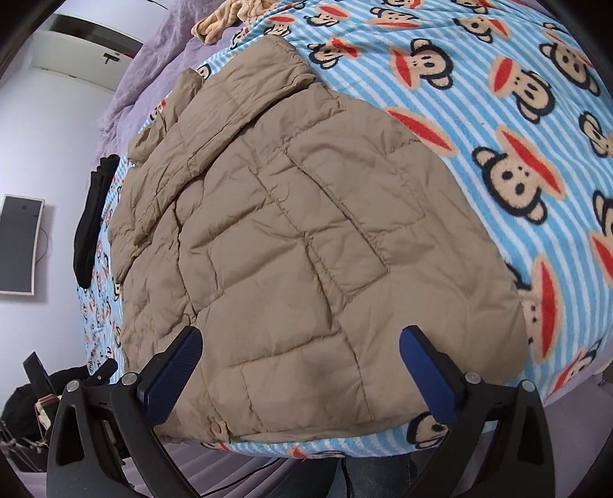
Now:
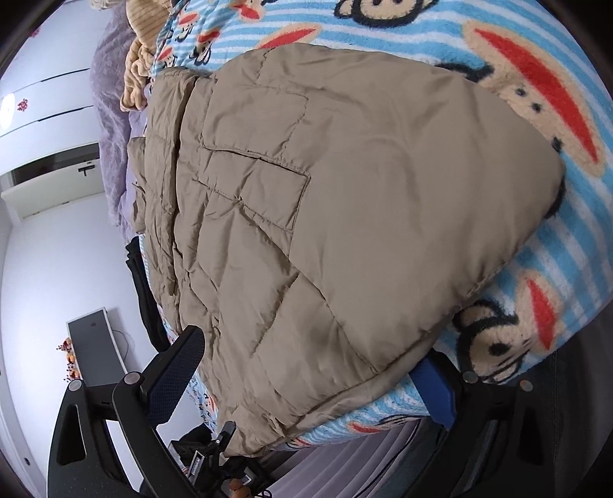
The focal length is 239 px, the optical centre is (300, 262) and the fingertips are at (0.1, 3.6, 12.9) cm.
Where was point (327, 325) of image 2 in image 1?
[351, 380]
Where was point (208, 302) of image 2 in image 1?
[194, 290]
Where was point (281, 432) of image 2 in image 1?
[224, 437]
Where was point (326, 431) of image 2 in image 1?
[262, 446]
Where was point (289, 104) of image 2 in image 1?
[406, 203]
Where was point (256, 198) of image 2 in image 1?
[330, 251]
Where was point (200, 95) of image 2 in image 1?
[313, 104]
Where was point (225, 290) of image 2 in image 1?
[235, 298]
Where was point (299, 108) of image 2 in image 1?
[412, 214]
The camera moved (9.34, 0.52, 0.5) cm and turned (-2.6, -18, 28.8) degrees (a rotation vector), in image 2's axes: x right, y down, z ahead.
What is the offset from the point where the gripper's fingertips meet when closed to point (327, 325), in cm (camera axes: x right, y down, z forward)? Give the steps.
In image 1: (351, 380)
Lens distortion: too large to triangulate
Depth by eye ≈ 12.1 cm
Right of the camera = (x - centre x) · depth / focal length = (327 - 300) · 12.1 / 239 = 1.4 cm
Down from the camera = (y - centre y) · depth / focal length = (325 - 262) · 12.1 / 239 = 3.2 cm
From the fingertips = (right, down, depth) - fingertips = (1.4, 3.2, 12.1) - (0.1, 3.6, 12.9) = (1.3, -0.4, -0.8) cm
Would the fingertips close on that exact spot? yes
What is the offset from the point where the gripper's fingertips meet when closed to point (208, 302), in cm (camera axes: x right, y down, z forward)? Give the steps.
In image 1: (194, 290)
Lens distortion: small
Without the rotation = (194, 290) rotated by (2.6, 18, -28.8) degrees = (294, 304)
Parallax in x = 294 - 208 = 86 px
Pixels from centre = 294 - 300 = -6 px
Depth = (focal length · move right - pixels from centre · move ahead) / parallax = (239 · 9.34 - (-6) · 0.5) / 86 = (2232.26 - (-3)) / 86 = 2235.26 / 86 = 26.0 cm
Right of the camera ≈ -10.7 cm
Down from the camera ≈ 4.7 cm
From the fingertips = (right, down, depth) - fingertips = (-10.7, 4.7, 26.0) - (0.1, 3.6, 12.9) = (-10.8, 1.1, 13.1) cm
Would the fingertips close on that exact spot? no
